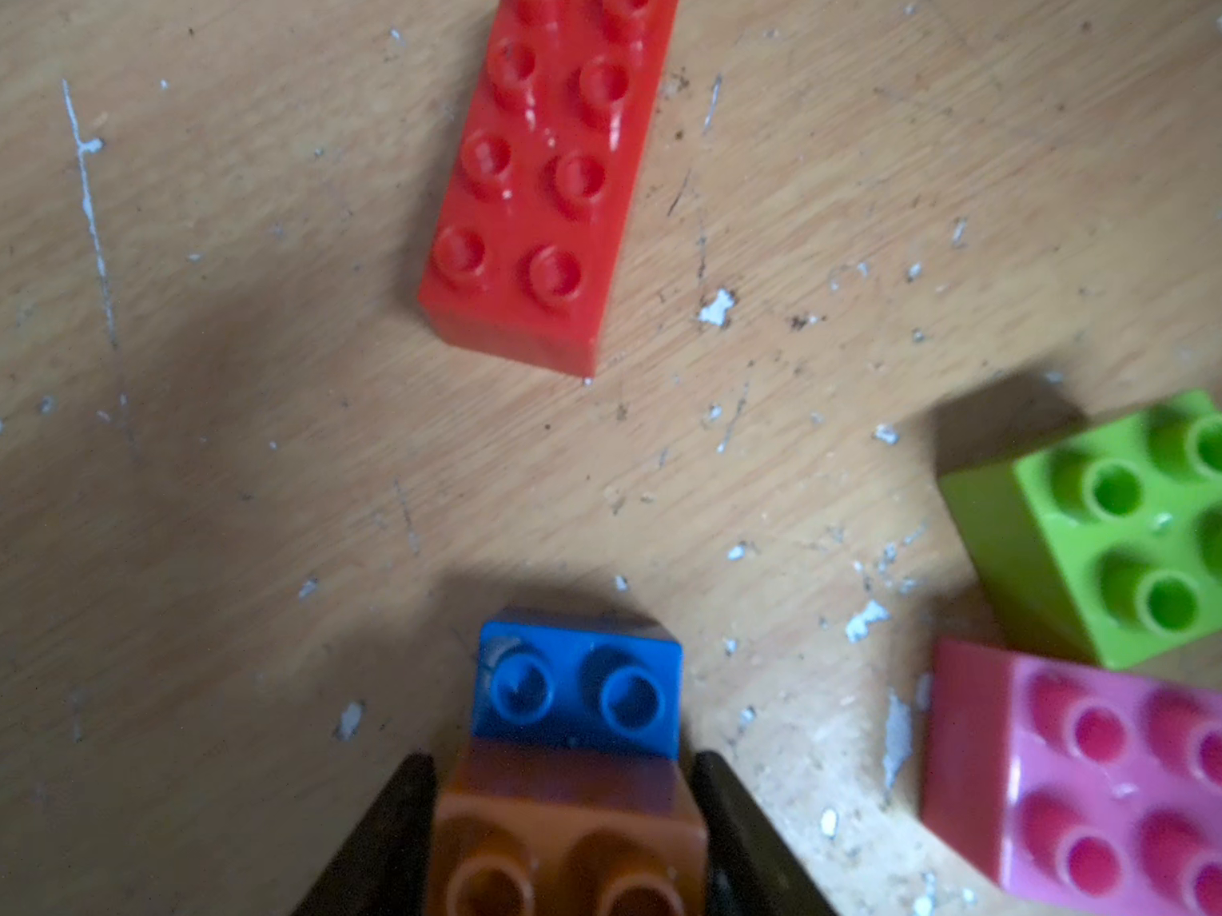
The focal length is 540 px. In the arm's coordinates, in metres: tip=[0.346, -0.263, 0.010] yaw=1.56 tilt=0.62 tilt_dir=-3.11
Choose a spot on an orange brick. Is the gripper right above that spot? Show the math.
Orange brick: at (566, 861)
Spot straight below the gripper: (550, 778)
Offset right in the picture ≈ 0.003 m
Offset up in the picture ≈ 0.001 m
Picture right, in the arm's axes = (cos(yaw), sin(yaw)) = (cos(1.56), sin(1.56)) = (0.011, 1.000)
Picture up, in the arm's axes = (-sin(yaw), cos(yaw)) = (-1.000, 0.011)
Move = offset right × picture right + offset up × picture up = 0.003 × (0.011, 1.000) + 0.001 × (-1.000, 0.011) = (-0.001, 0.003) m
Target = tip + move = (0.346, -0.263) + (-0.001, 0.003) = (0.345, -0.260) m
Length of the move = √((-0.001)² + 0.003²) = 0.003 m
Lined up (within 0.02 m)? 0.003 < 0.02, so yes
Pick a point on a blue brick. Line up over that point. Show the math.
Blue brick: at (579, 696)
Spot straight below the gripper: (550, 778)
Offset right in the picture ≈ 0.005 m
Offset up in the picture ≈ 0.017 m
Picture right, in the arm's axes = (cos(yaw), sin(yaw)) = (cos(1.56), sin(1.56)) = (0.011, 1.000)
Picture up, in the arm's axes = (-sin(yaw), cos(yaw)) = (-1.000, 0.011)
Move = offset right × picture right + offset up × picture up = 0.005 × (0.011, 1.000) + 0.017 × (-1.000, 0.011) = (-0.017, 0.005) m
Target = tip + move = (0.346, -0.263) + (-0.017, 0.005) = (0.329, -0.258) m
Length of the move = √((-0.017)² + 0.005²) = 0.018 m
Lined up to begin with (within 0.02 m)? 0.018 < 0.02, so yes
